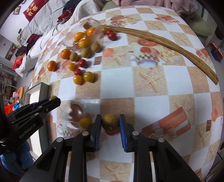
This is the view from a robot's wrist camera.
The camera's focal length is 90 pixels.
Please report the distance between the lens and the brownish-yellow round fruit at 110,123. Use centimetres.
10.8 cm

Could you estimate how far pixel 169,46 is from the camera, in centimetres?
13.7 cm

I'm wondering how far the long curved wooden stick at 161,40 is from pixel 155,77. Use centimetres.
10.2 cm

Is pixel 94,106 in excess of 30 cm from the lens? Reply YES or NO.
NO

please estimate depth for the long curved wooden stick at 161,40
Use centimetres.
14.6 cm

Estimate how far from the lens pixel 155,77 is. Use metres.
0.146 m

